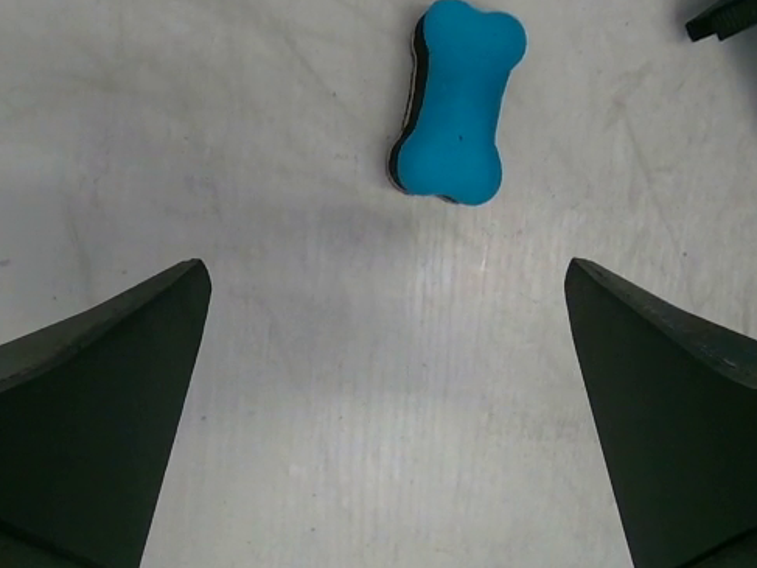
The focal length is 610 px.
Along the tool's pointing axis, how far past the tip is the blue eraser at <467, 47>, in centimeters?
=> 10.1 centimeters
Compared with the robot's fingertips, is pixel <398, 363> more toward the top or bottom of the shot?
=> bottom
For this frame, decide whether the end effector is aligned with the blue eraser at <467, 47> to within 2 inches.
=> yes
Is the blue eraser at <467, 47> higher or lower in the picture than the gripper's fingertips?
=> higher
